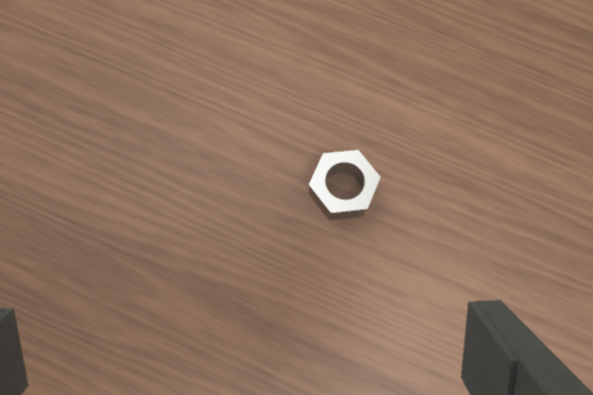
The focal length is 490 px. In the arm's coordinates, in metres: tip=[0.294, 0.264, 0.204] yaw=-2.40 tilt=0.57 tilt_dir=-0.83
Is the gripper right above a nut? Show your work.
Nut: pixel (349, 167)
Going straight down, the gripper lands at: (274, 343)
Gap right in the image ~ 0.041 m
Gap up in the image ~ 0.089 m
Image right, in the arm's axes = (cos(yaw), sin(yaw)) = (cos(-2.40), sin(-2.40)) = (-0.737, -0.675)
Image up, in the arm's axes = (-sin(yaw), cos(yaw)) = (0.675, -0.737)
Move = gap right * image right + gap up * image up = 0.041 * (-0.737, -0.675) + 0.089 * (0.675, -0.737) = (0.030, -0.093) m
Target = tip + move = (0.294, 0.264) + (0.030, -0.093) = (0.324, 0.171) m
Length of the move = sqrt(0.030**2 + (-0.093)**2) = 0.098 m
Lined up (within 0.02 m)? 0.098 >= 0.02, so no
